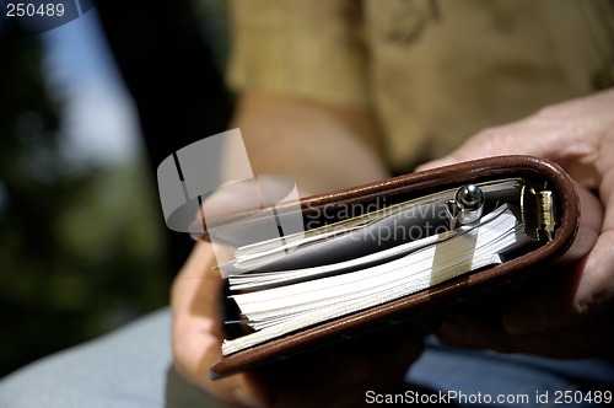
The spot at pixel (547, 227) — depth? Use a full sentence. From where the picture was taken, the spot at pixel (547, 227) is about 0.333 m away.
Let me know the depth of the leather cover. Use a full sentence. From the viewpoint of this photo, the leather cover is 0.332 m away.
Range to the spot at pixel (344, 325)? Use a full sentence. Seen from the camera, the spot at pixel (344, 325) lies at a depth of 0.331 m.
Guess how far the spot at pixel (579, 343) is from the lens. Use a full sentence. Measured from the camera, the spot at pixel (579, 343) is 0.430 m away.
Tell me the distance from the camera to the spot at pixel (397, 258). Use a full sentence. The distance from the camera to the spot at pixel (397, 258) is 0.348 m.
